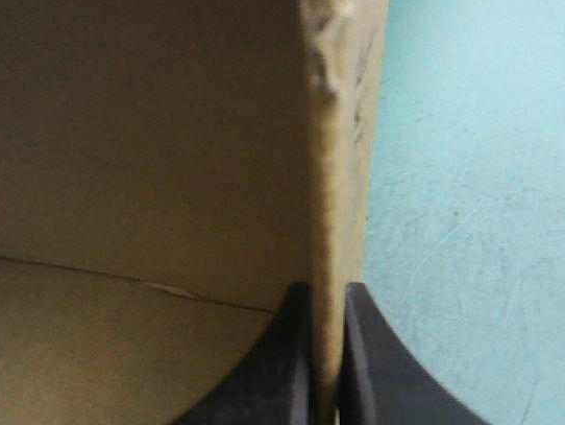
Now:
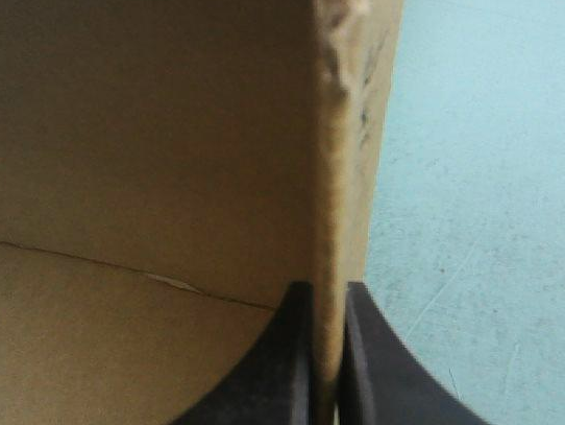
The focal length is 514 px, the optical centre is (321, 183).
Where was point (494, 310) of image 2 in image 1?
[501, 248]
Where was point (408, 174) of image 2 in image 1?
[429, 132]
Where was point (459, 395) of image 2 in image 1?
[464, 314]
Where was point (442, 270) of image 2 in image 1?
[456, 213]
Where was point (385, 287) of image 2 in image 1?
[403, 225]
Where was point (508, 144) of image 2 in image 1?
[524, 110]
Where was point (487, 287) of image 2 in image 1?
[496, 229]
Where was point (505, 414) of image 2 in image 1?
[504, 331]
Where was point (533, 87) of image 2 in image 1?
[552, 60]
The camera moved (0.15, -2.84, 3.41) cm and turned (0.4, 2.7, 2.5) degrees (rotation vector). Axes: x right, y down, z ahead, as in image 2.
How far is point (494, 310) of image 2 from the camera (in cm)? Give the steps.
Match in image 1: (501, 248)
Lens distortion: small
Corrected for the turn = (501, 248) rotated by (-0.4, -2.7, -2.5) degrees = (477, 243)
Parallax in y = 243 − 310 = -67 px
Pixels from centre = 243 − 183 = 60 px
Depth = (focal length × move down − pixels from centre × move ahead) ÷ parallax = (514 × (-2.84) − 60 × 3.41) ÷ (-67) = (-1459.76 − 204.6) ÷ (-67) = -1664.36 ÷ (-67) = 24.8 cm
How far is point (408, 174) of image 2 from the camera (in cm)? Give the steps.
Match in image 1: (429, 132)
Lens distortion: small
Corrected for the turn = (429, 132) rotated by (-0.4, -2.7, -2.5) degrees = (402, 132)
Parallax in y = 132 − 174 = -42 px
Pixels from centre = 132 − 183 = -51 px
Depth = (focal length × move down − pixels from centre × move ahead) ÷ parallax = (514 × (-2.84) − (-51) × 3.41) ÷ (-42) = (-1459.76 − (-173.91)) ÷ (-42) = -1285.85 ÷ (-42) = 30.6 cm
